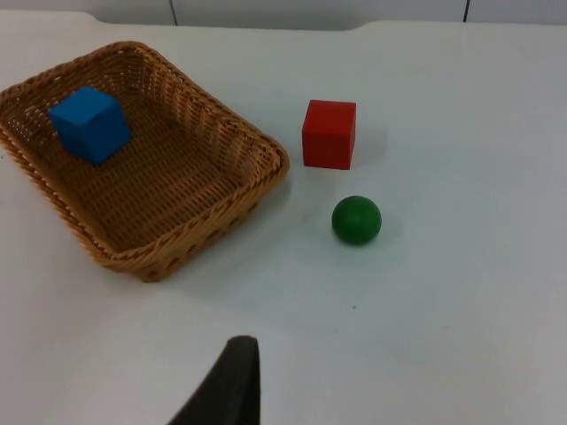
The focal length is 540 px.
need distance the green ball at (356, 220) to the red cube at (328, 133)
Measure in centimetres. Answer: 10.0 centimetres
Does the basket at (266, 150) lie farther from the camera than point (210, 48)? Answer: no
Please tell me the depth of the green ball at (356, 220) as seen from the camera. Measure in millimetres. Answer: 457 millimetres
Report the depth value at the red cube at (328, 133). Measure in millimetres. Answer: 510 millimetres
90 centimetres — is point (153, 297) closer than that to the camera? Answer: yes
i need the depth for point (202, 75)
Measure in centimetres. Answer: 66.9 centimetres
